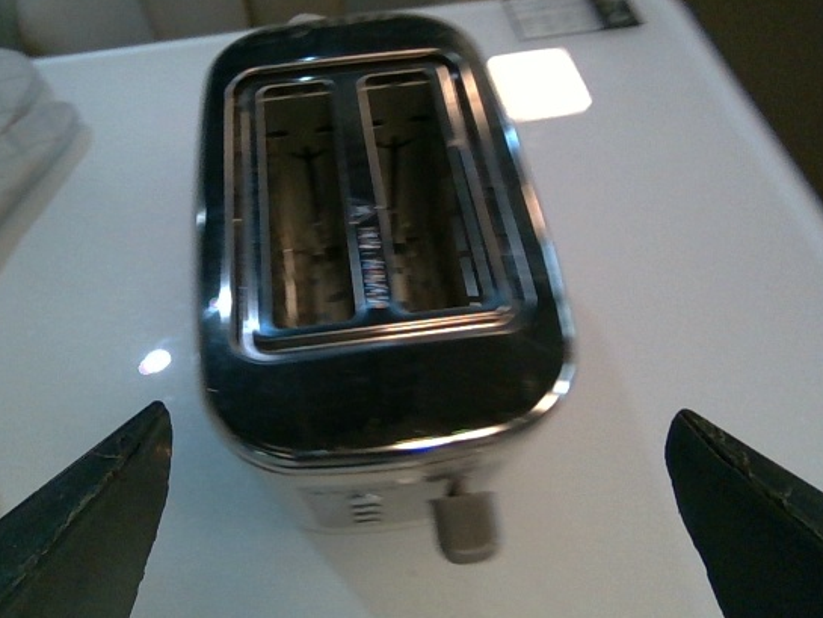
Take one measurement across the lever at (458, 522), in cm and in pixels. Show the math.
True size ≈ 2.6 cm
Endpoints: (434, 527), (495, 515)
Apparent size = √((495 − 434)² + (527 − 515)²) = 62 px
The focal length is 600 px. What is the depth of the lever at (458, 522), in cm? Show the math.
Depth = focal length × true size / apparent size = 600 × 2.6 / 62 = 25.2 cm
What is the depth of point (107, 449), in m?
0.09
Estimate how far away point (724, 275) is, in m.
0.48
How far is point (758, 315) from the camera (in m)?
0.46
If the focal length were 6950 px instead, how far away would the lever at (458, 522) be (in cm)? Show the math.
Depth = focal length × true size / apparent size = 6950 × 2.6 / 62 = 291.5 cm
